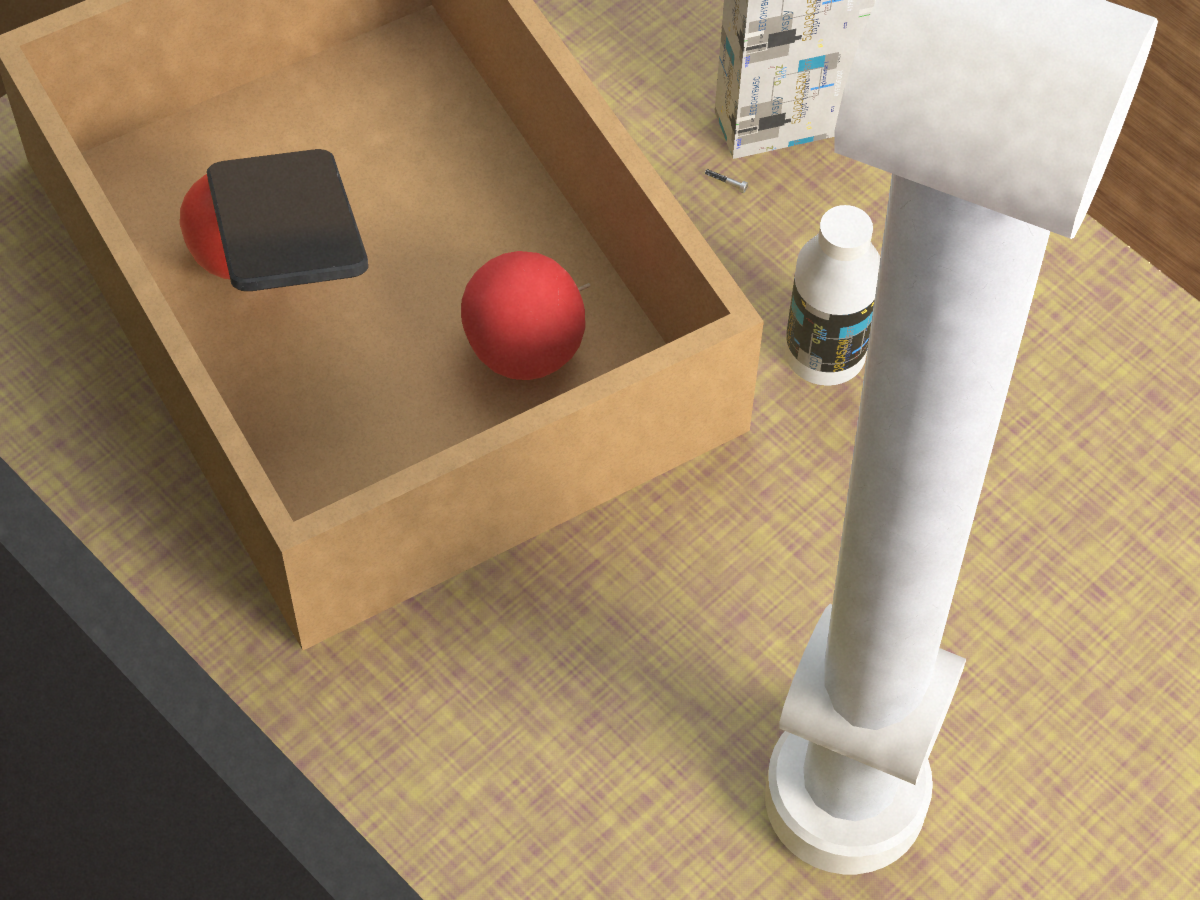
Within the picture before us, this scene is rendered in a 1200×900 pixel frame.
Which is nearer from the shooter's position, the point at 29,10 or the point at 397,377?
the point at 397,377

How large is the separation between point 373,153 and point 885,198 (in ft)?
1.084

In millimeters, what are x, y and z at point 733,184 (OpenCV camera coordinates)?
(85, -170, 1564)

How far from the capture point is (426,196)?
5.111ft

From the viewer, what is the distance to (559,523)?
4.729ft

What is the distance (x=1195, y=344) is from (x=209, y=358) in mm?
608

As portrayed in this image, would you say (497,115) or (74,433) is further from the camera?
(497,115)

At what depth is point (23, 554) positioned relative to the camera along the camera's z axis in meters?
0.820

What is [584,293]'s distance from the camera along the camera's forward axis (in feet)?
4.993

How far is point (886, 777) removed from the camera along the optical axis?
126.8cm

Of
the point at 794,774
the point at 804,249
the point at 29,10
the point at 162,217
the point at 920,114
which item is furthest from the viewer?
the point at 29,10

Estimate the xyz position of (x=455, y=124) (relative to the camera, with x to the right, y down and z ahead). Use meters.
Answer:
(-0.094, -0.211, 1.587)

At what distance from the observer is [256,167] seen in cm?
147.1

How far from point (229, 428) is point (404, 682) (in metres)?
0.179

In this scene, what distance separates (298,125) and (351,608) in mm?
363

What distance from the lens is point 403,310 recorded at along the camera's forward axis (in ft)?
4.966

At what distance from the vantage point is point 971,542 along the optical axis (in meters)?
1.440
